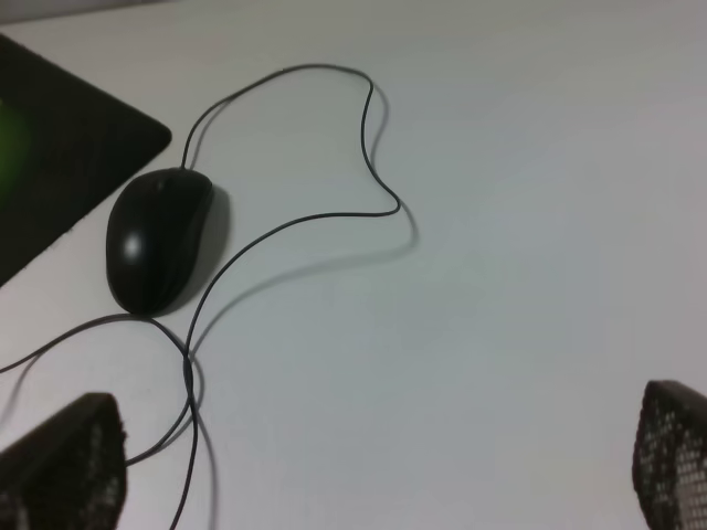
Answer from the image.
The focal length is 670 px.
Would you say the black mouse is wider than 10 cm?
no
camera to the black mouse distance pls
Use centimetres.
roughly 44 cm
